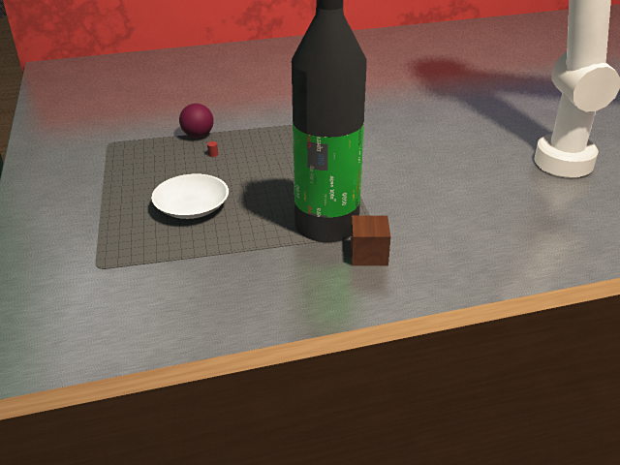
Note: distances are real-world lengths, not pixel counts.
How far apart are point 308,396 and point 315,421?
0.036 m

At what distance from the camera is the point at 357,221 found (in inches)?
32.60

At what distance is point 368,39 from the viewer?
1488mm

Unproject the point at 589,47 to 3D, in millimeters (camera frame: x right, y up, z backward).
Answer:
(379, 251, -892)

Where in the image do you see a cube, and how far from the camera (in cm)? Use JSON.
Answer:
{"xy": [370, 240], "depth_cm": 80.5}

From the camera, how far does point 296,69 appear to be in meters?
0.747

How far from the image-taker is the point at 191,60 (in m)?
1.390

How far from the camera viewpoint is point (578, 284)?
798 mm

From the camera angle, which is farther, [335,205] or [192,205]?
[192,205]

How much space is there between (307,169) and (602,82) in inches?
17.34

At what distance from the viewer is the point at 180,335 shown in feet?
2.397

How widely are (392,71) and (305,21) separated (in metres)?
0.283

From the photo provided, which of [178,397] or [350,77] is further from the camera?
[350,77]

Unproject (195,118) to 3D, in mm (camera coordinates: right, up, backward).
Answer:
(-186, 185, -1066)

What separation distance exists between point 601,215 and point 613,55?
0.645 meters

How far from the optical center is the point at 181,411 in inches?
20.60

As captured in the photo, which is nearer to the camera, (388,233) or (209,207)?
(388,233)

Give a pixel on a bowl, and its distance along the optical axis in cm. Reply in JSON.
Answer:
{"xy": [190, 196], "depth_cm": 95.2}

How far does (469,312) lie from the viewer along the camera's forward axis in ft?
1.863
